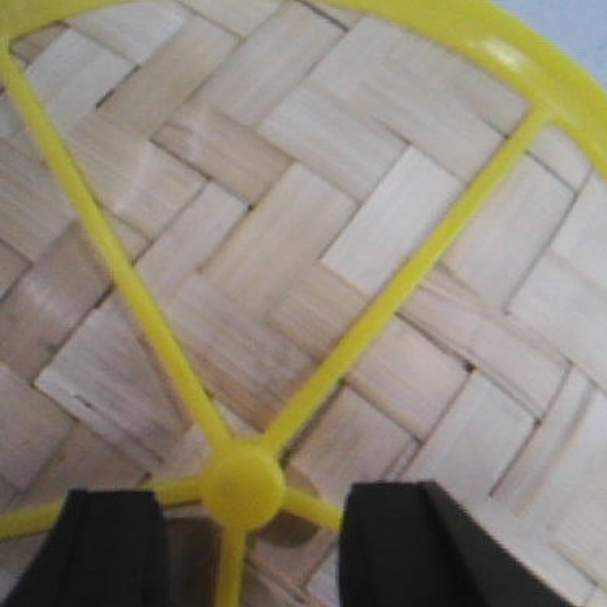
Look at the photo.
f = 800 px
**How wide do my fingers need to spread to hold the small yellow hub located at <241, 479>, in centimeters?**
1.4 cm

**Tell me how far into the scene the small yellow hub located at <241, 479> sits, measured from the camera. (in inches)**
5.3 in

